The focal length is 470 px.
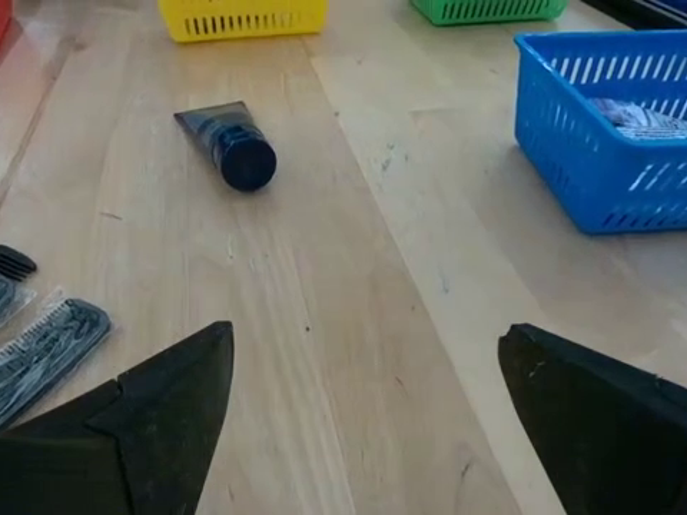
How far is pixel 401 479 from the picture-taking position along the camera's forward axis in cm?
14.3

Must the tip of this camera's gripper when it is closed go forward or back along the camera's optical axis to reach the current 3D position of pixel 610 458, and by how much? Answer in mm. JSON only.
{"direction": "back", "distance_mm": 35}

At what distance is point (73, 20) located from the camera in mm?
415

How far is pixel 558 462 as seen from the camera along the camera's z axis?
3.43 inches

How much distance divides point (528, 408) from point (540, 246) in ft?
0.463

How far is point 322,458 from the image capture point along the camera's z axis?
0.147 meters

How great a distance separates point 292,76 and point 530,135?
6.92 inches

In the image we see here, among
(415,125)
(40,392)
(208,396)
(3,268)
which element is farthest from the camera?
(415,125)

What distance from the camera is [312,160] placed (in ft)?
0.872

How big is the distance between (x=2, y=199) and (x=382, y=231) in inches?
7.66

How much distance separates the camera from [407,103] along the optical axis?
319 millimetres

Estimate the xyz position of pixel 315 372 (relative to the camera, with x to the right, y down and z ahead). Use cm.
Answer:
(-1.0, 4.2, 16.8)

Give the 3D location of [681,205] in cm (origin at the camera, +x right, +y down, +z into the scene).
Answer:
(14.8, -2.3, 21.2)

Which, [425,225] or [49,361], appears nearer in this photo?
[49,361]

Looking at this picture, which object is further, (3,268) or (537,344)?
(3,268)

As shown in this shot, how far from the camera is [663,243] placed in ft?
0.746

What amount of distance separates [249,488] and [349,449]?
33 millimetres

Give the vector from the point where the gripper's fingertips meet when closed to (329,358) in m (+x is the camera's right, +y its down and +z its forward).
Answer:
(-0.010, 0.017, 0.063)

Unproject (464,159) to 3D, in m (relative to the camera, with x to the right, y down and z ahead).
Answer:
(0.069, -0.056, 0.273)

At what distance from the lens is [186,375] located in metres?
0.078

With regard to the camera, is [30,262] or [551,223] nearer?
[30,262]

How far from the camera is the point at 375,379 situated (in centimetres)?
16.7

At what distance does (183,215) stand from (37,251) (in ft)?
0.219

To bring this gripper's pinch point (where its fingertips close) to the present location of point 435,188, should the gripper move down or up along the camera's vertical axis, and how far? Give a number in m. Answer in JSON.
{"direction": "up", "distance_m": 0.057}

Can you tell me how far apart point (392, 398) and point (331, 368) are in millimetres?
24

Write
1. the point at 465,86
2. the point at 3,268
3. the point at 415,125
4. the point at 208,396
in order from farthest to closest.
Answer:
the point at 465,86 > the point at 415,125 > the point at 3,268 > the point at 208,396

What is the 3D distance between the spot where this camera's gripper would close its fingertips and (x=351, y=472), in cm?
5.8
